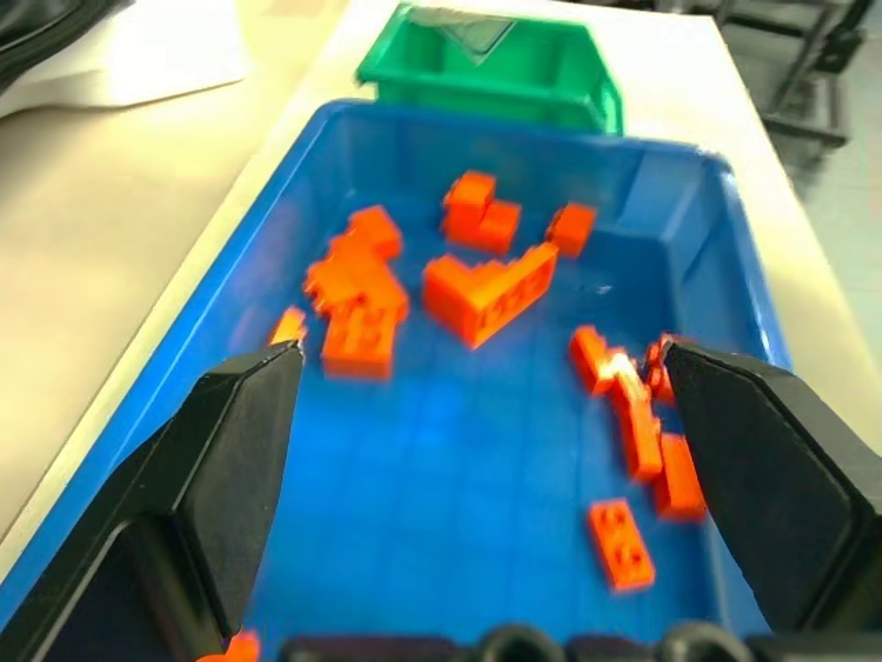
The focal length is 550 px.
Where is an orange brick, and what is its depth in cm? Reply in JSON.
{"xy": [626, 562], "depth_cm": 19.5}
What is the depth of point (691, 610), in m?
0.20
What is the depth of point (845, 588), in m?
0.06
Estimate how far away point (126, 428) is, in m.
0.17
